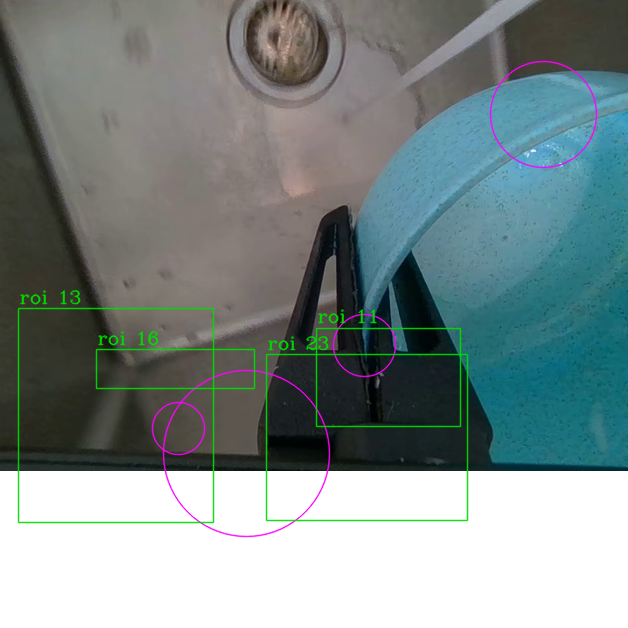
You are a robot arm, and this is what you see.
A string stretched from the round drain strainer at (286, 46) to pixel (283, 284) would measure 23.5 centimeters.
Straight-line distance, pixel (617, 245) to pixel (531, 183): 3.7 centimeters.
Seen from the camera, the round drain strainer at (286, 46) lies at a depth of 40.6 centimeters.
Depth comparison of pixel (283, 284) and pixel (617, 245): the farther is pixel (283, 284).
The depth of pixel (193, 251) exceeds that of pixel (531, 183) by 26.9 centimeters.
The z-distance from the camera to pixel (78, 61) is 35.1 centimeters.
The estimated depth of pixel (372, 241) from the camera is 9.7 centimeters.
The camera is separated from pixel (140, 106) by 37.4 centimeters.
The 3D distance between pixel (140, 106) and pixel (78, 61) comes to 5.7 centimeters.
